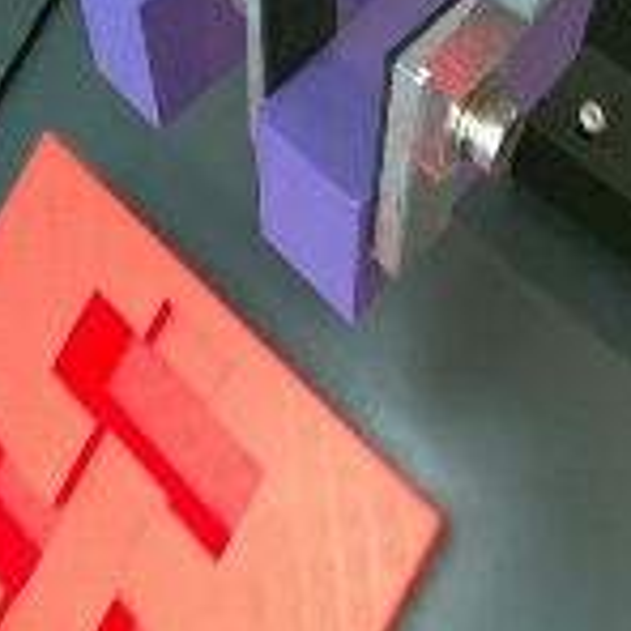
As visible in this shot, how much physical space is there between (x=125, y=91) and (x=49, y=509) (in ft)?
0.66

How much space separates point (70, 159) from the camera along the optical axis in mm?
315

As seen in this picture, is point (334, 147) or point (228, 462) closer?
point (334, 147)

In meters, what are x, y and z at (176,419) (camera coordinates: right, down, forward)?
(-0.068, 0.039, 0.329)

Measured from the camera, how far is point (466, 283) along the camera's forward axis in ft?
1.04

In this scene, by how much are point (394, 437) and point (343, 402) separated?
0.03m

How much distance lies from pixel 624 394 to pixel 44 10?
0.36 metres

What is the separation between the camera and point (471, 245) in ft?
1.05

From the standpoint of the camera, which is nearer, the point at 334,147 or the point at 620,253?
the point at 334,147

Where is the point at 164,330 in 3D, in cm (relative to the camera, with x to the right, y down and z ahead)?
(-6.8, 0.5, 29.9)

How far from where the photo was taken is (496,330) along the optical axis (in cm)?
30.9

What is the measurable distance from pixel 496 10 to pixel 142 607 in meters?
0.22

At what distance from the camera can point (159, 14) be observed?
0.17m

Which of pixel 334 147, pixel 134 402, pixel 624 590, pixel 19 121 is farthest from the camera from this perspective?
pixel 19 121

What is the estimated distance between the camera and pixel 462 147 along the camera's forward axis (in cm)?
12.0

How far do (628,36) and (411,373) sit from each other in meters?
0.15

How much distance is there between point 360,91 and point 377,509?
14.0 cm

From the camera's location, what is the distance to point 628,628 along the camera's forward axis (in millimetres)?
276

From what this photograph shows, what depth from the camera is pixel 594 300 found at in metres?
0.30

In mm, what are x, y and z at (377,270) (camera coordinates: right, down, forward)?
(14, -8, 156)

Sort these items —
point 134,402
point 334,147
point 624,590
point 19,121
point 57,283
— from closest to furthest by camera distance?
1. point 334,147
2. point 624,590
3. point 57,283
4. point 134,402
5. point 19,121

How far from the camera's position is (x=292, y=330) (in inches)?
13.07

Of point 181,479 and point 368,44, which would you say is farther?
point 181,479
